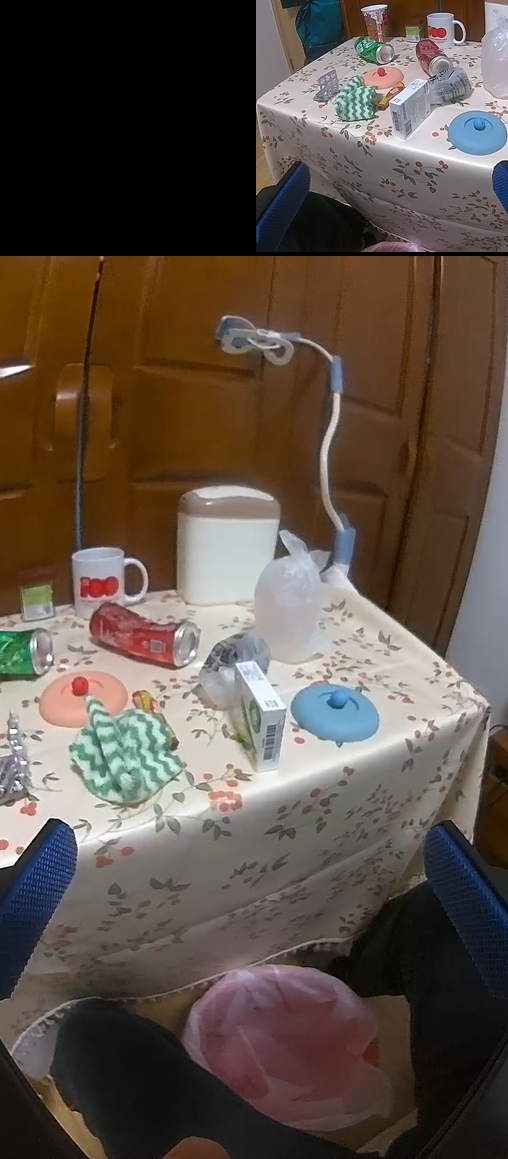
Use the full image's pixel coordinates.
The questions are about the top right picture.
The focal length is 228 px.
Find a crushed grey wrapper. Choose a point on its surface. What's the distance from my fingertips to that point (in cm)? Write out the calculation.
Where the fingertips would meet: at (401, 162), depth ≈ 12.9 cm
Crushed grey wrapper: at (449, 86), depth ≈ 42.6 cm
Forward = object depth - fingertip depth = 42.6 - 12.9 = 29.7 cm
Right of the fingertips ≈ 9.4 cm
Down from the fingertips ≈ -6.3 cm
Total distance = √(forward² + right² + down²) = √(29.7² + 9.4² + (-6.3)²) = 31.8 cm
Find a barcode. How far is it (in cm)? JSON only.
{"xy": [407, 126], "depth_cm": 38.3}
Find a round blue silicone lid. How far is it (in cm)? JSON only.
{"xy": [477, 130], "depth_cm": 36.8}
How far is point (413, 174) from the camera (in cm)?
39.4
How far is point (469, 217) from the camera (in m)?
0.408
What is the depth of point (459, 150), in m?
0.351
